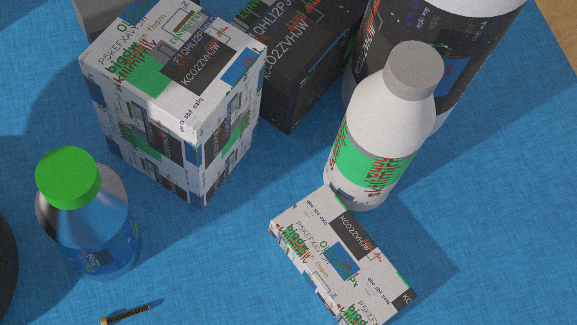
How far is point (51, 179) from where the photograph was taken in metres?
0.311

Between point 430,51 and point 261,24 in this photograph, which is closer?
point 430,51

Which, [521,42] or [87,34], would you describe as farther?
[521,42]

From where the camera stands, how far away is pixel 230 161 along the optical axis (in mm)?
436

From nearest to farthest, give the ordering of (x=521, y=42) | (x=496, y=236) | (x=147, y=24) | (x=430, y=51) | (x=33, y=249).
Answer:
(x=430, y=51) < (x=147, y=24) < (x=33, y=249) < (x=496, y=236) < (x=521, y=42)

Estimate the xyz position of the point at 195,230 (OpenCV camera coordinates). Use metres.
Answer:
(-0.065, 0.047, 0.435)

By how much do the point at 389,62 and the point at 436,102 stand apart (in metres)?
0.112

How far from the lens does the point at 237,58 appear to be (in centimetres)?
35.5

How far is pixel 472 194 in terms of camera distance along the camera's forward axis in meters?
0.470

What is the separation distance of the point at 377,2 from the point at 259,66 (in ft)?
0.278

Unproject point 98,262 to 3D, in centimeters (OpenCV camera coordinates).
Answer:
(-11.4, 6.0, 37.4)

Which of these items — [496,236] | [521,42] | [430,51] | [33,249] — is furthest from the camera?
[521,42]

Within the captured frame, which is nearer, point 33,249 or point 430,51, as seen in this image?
point 430,51

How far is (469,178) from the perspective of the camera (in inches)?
18.70

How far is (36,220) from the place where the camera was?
42.6cm

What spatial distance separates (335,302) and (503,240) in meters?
0.142

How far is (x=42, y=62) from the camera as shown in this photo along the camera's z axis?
47.8 cm

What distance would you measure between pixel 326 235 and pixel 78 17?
0.828ft

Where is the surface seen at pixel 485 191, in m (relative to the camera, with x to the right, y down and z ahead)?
(0.149, 0.022, 0.472)

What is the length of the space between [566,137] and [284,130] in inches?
8.96

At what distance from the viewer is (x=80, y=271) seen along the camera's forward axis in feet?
1.302

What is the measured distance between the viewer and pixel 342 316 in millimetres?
402

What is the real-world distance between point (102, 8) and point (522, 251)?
0.353 metres
